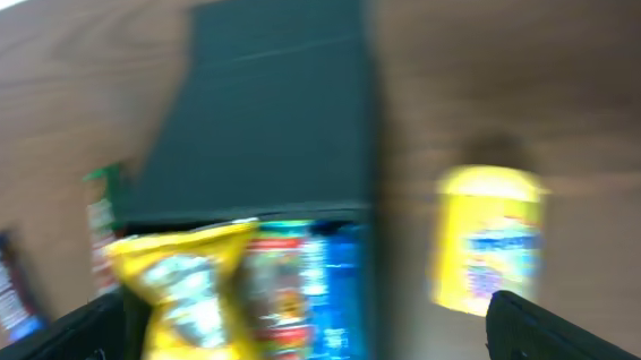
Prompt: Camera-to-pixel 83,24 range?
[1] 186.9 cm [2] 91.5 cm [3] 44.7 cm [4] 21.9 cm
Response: [3]

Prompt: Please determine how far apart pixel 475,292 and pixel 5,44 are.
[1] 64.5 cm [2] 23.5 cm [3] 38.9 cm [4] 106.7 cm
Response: [1]

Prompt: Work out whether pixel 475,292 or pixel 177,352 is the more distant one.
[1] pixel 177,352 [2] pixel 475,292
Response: [1]

